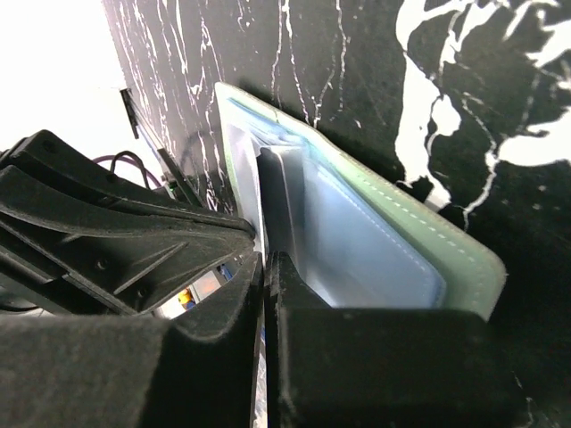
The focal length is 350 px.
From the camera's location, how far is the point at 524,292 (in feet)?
0.253

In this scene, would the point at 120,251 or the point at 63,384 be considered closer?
the point at 63,384

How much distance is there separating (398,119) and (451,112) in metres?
0.016

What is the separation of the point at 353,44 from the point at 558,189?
62 mm

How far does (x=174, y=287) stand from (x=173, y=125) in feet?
0.670

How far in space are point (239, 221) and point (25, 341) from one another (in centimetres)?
16.7

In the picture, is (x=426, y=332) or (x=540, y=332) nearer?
(x=426, y=332)

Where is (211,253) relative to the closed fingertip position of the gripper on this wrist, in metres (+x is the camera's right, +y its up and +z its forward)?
(-0.034, -0.003, 0.045)

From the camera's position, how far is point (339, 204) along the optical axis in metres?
0.115

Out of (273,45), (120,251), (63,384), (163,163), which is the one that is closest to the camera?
(63,384)

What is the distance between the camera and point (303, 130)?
12.4cm

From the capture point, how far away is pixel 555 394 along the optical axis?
79 millimetres

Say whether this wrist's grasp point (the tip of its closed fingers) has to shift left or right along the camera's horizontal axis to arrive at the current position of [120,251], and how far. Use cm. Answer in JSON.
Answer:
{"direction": "left", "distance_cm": 8.0}

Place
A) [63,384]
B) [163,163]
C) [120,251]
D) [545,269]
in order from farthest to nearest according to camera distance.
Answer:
1. [163,163]
2. [120,251]
3. [545,269]
4. [63,384]

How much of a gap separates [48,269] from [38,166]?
50mm

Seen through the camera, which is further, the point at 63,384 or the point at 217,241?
the point at 217,241

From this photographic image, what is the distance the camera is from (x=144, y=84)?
1.351ft

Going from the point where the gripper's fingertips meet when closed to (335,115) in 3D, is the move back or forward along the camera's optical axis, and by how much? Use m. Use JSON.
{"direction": "back", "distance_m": 0.035}

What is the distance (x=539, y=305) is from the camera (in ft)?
0.246

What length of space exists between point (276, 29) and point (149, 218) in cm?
11.0

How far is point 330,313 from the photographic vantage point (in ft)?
0.111

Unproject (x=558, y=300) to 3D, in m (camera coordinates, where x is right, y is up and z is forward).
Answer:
(0.056, -0.017, 0.071)

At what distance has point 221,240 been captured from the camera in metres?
0.189

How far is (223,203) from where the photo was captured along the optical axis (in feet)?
0.931

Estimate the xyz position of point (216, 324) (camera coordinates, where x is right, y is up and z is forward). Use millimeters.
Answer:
(-14, -22, 71)

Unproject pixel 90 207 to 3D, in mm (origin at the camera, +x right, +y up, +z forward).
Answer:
(-95, 5, 169)

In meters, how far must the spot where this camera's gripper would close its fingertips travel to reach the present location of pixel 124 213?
0.080
